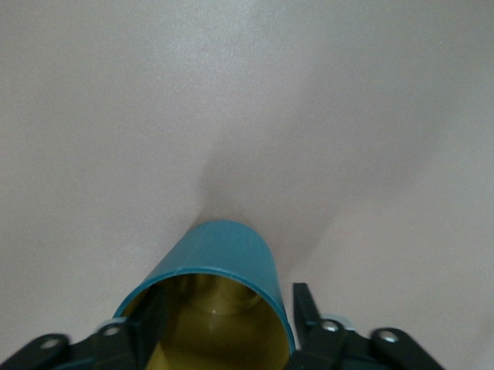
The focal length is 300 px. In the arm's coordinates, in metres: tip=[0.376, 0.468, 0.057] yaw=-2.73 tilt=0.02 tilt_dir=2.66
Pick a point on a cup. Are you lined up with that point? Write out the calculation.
Cup: at (224, 257)
Going straight down, the gripper lands at: (232, 255)
Gap right in the image ≈ -0.001 m
Gap up in the image ≈ 0.027 m
Image right, in the arm's axes = (cos(yaw), sin(yaw)) = (cos(-2.73), sin(-2.73)) = (-0.916, -0.400)
Image up, in the arm's axes = (-sin(yaw), cos(yaw)) = (0.400, -0.916)
Move = gap right × image right + gap up × image up = -0.001 × (-0.916, -0.400) + 0.027 × (0.400, -0.916) = (0.012, -0.024) m
Target = tip + move = (0.376, 0.468) + (0.012, -0.024) = (0.388, 0.444) m
Length of the move = √(0.012² + (-0.024)²) = 0.027 m
Lined up (within 0.02 m)? 0.027 ≥ 0.02, so no
